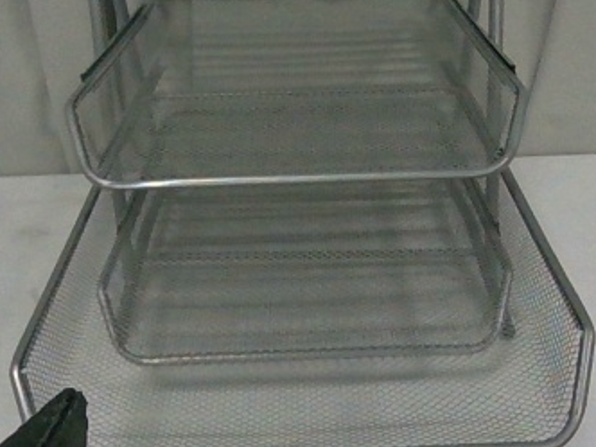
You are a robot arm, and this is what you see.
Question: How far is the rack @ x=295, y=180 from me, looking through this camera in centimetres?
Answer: About 39.4 cm

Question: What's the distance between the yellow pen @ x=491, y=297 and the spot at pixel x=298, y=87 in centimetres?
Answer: Not found

